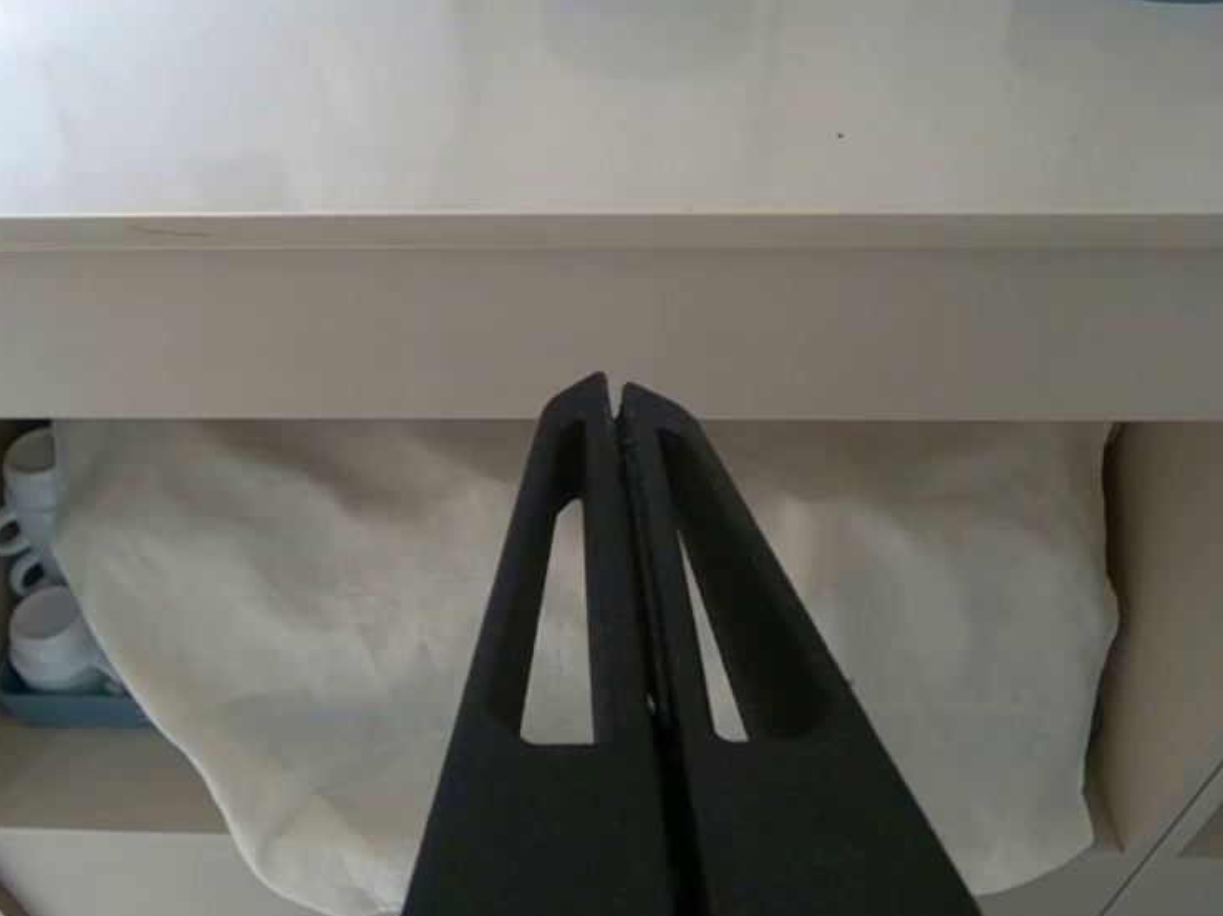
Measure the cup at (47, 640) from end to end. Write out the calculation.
True size ≈ 7.6 cm
Edge pixels: (26, 598), (74, 691)
Size in pixels = √((74 − 26)² + (691 − 598)²) = 105 px
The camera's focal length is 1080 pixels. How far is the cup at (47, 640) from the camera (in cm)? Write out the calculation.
Distance from the camera = focal length × true size / size in pixels = 1080 × 7.6 / 105 = 78.2 cm
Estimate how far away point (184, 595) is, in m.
0.719
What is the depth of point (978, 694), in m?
0.707
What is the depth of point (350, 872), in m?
0.739
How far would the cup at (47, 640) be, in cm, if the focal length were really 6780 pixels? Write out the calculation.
Distance from the camera = focal length × true size / size in pixels = 6780 × 7.6 / 105 = 490.7 cm
